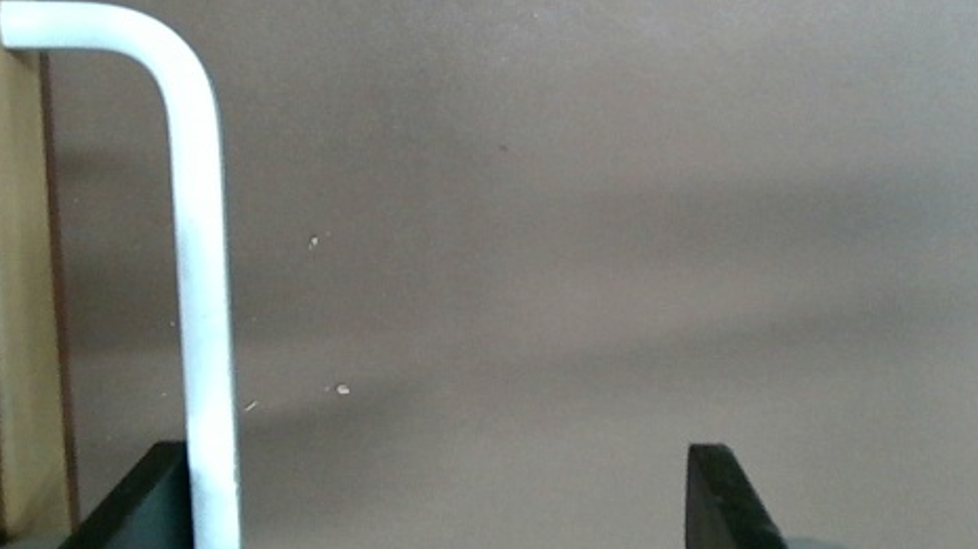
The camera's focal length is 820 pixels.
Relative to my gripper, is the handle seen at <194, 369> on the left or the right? left
